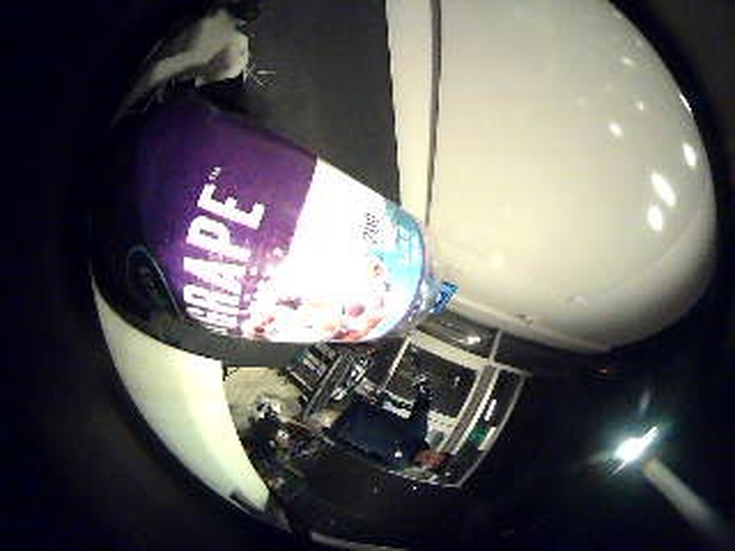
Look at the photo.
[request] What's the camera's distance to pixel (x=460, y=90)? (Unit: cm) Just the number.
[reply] 43.5
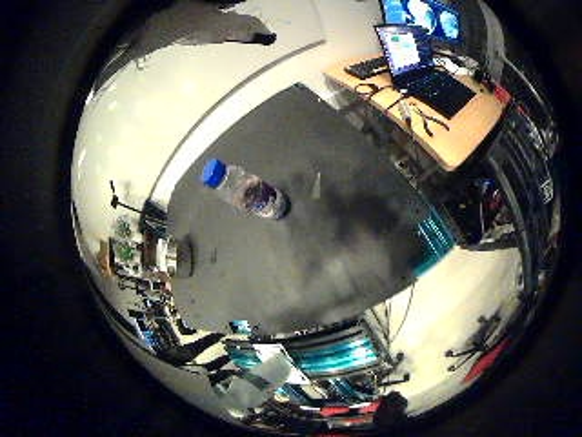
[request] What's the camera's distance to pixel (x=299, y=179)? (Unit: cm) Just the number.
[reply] 35.6
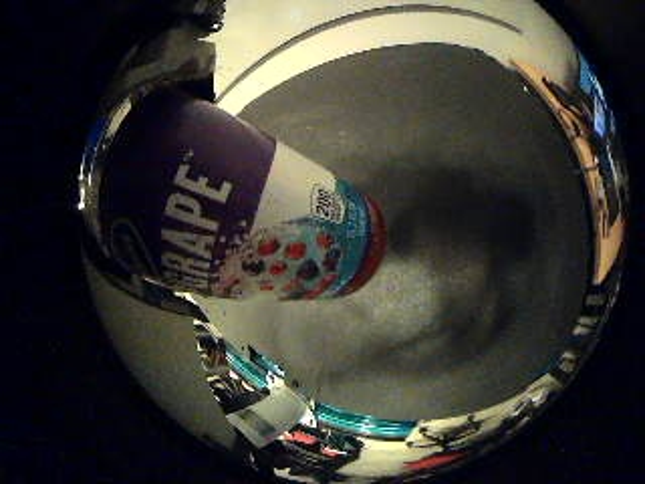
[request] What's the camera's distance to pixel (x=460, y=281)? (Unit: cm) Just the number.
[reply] 13.1
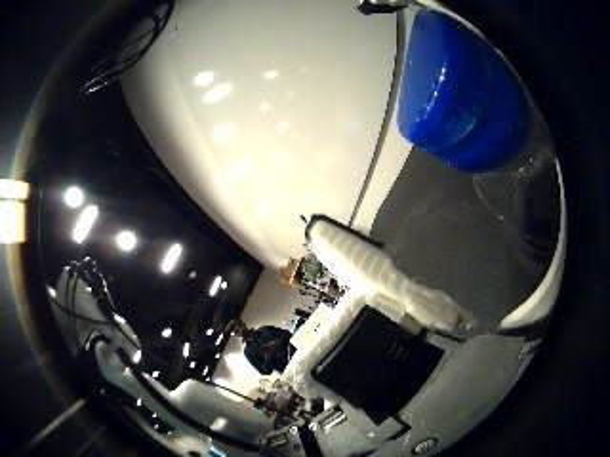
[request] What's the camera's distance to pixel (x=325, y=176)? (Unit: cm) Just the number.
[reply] 91.9
